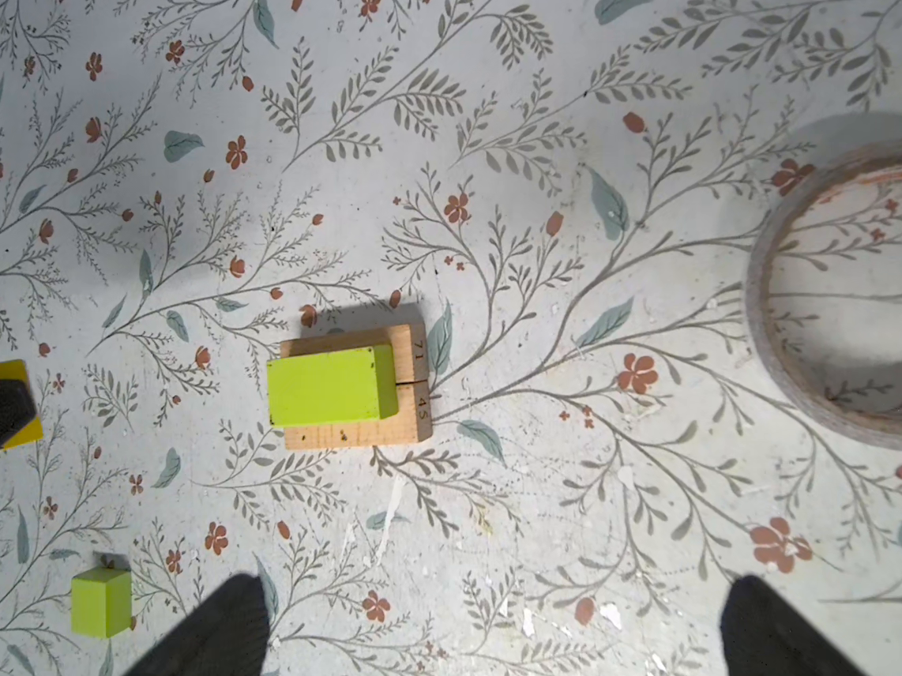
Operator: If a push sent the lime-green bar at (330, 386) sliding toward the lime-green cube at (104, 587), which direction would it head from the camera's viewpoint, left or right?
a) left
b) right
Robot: a)
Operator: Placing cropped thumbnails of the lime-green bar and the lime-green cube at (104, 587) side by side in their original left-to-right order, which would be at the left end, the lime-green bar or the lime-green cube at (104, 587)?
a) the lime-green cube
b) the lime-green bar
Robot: a)
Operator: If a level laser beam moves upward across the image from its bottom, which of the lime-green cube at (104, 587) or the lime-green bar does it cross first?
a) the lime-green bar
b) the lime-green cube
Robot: b)
